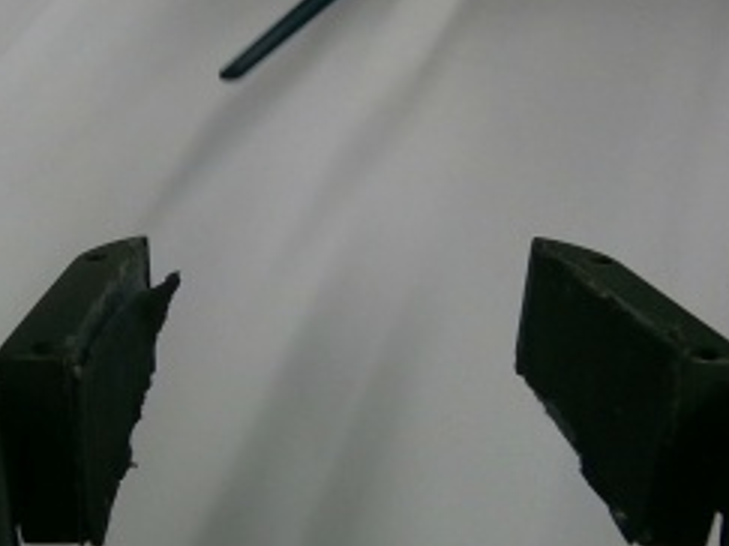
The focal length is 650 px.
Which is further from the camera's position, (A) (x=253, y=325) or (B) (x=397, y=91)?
(B) (x=397, y=91)

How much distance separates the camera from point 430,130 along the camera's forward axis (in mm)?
235

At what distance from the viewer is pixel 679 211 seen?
234mm

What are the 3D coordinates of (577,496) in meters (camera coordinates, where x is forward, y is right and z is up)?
(0.188, 0.057, -0.061)

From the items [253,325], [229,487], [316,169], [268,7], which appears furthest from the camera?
[268,7]

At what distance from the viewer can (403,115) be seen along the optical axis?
0.236 m

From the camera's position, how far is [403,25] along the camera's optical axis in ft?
0.838

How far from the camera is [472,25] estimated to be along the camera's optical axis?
259 millimetres

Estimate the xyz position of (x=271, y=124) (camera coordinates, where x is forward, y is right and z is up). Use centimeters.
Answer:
(22.8, -3.3, 5.3)

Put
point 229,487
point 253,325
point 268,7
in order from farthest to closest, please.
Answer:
1. point 268,7
2. point 253,325
3. point 229,487

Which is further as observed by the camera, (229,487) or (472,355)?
(472,355)

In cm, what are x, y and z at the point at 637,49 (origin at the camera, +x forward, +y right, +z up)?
(26.4, 10.5, 8.7)

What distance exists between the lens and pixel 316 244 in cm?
21.0

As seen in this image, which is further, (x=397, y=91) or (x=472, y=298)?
(x=397, y=91)

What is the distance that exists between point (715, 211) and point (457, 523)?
0.140 metres

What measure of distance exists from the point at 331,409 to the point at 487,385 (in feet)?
0.152

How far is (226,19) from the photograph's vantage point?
246 millimetres

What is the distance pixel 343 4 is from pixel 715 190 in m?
0.152

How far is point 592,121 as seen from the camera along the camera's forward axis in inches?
9.68

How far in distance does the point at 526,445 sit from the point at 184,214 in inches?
4.92

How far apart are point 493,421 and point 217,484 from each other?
80mm

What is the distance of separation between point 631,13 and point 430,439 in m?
0.195

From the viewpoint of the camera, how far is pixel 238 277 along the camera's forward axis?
7.95 inches
